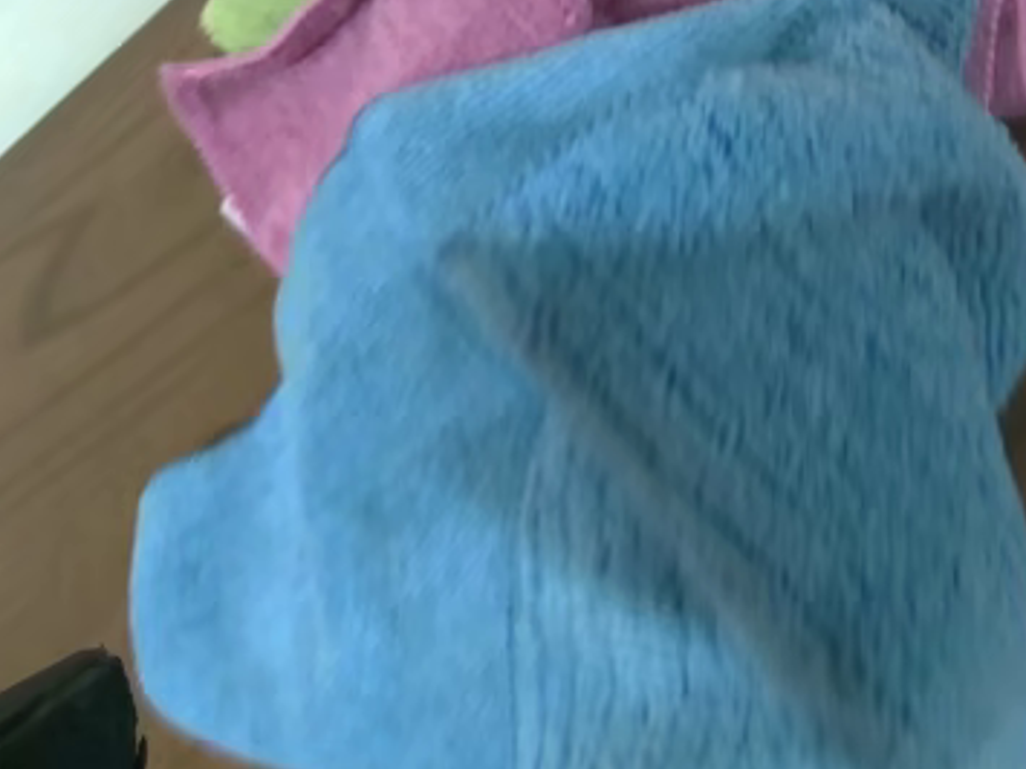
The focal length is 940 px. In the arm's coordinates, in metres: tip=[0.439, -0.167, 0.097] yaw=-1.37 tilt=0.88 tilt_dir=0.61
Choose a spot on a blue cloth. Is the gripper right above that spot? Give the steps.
Blue cloth: at (588, 573)
Going straight down, the gripper lands at: (727, 725)
Error right in the picture: about -0.023 m
Error up in the picture: about 0.024 m
Picture right, in the arm's axes = (cos(yaw), sin(yaw)) = (cos(-1.37), sin(-1.37)) = (0.199, -0.980)
Picture up, in the arm's axes = (-sin(yaw), cos(yaw)) = (0.980, 0.199)
Move = error right * picture right + error up * picture up = -0.023 * (0.199, -0.980) + 0.024 * (0.980, 0.199) = (0.019, 0.027) m
Goal = tip + move = (0.439, -0.167) + (0.019, 0.027) = (0.458, -0.140) m
Length of the move = sqrt(0.019^2 + 0.027^2) = 0.033 m
Lined up (within 0.02 m)? 0.033 >= 0.02, so no
